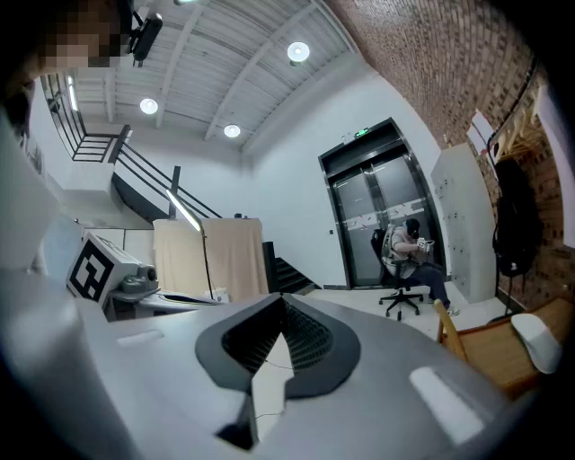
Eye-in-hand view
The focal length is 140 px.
Which lies at a shorter distance from the camera: pixel x=252, y=137 or pixel x=231, y=271?
a: pixel x=252, y=137 b: pixel x=231, y=271
b

What's the depth of pixel x=233, y=261 in this frame?
a: 2.23 m b: 1.30 m c: 0.76 m d: 3.82 m
a

Pixel x=182, y=246 — depth?
a: 1.87 m b: 3.93 m
a

What depth does the camera see pixel x=329, y=235 at?
a: 13.70 m b: 2.94 m c: 6.35 m
b

